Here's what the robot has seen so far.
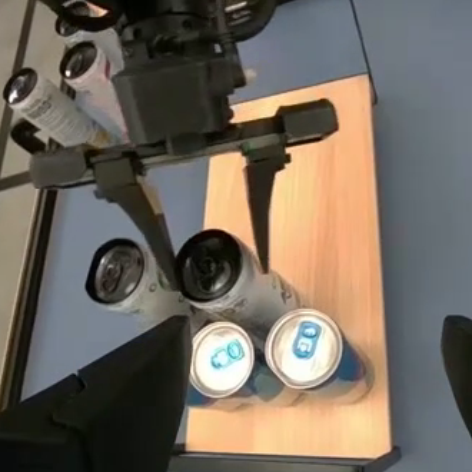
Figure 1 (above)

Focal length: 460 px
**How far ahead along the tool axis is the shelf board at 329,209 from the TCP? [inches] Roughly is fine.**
14 in

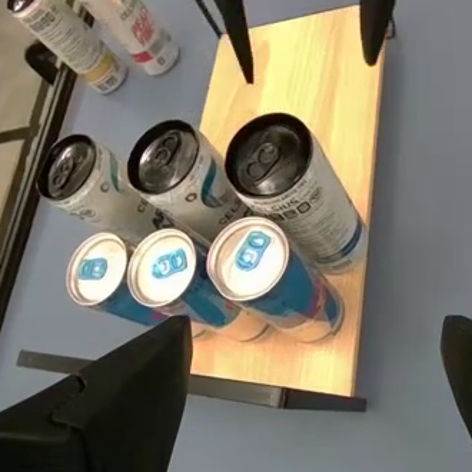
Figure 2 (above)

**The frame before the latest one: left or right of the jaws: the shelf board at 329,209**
Right

